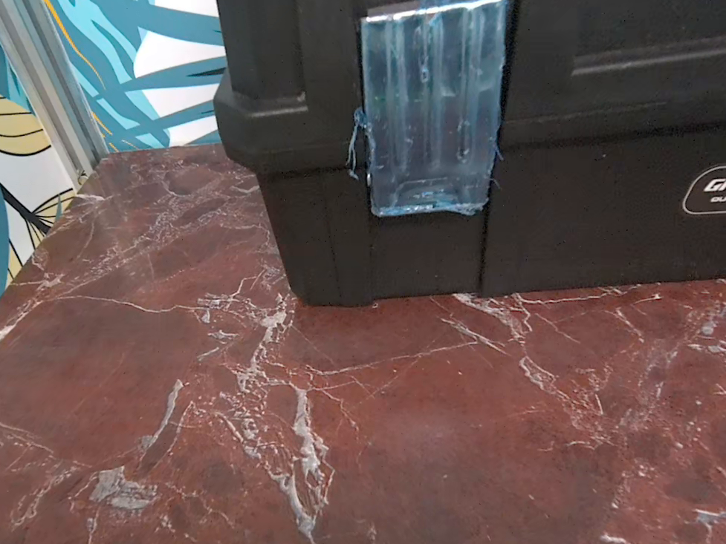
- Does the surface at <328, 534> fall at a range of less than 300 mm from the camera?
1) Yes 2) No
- 1
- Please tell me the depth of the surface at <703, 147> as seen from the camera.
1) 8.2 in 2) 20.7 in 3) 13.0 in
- 1
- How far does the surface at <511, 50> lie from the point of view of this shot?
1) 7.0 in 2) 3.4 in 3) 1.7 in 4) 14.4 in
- 1
